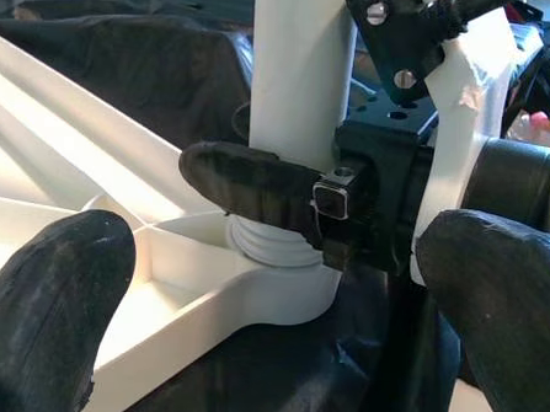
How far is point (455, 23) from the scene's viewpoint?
0.421 ft

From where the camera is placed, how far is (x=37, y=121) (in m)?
0.336

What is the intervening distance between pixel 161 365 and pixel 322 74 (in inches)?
4.82

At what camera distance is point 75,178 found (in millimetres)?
261

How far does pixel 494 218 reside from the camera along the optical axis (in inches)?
3.53

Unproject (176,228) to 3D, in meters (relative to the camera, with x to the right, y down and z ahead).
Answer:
(-0.045, 0.011, 0.228)

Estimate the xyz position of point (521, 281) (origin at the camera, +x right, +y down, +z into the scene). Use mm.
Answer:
(36, 11, 75)

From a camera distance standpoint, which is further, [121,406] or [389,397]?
[389,397]

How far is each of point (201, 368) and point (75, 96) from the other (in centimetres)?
22.1

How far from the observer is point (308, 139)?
185 mm

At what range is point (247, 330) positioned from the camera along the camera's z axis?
0.699ft

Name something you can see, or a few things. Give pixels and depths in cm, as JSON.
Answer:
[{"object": "leg", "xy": [313, 22], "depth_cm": 16.4}]

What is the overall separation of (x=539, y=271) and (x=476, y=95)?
7.7 centimetres

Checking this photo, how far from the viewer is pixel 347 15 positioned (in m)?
0.166

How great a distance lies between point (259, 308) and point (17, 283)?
0.510ft

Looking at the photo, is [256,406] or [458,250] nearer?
[458,250]

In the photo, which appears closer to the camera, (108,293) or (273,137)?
(108,293)

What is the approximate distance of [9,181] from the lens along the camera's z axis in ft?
0.900
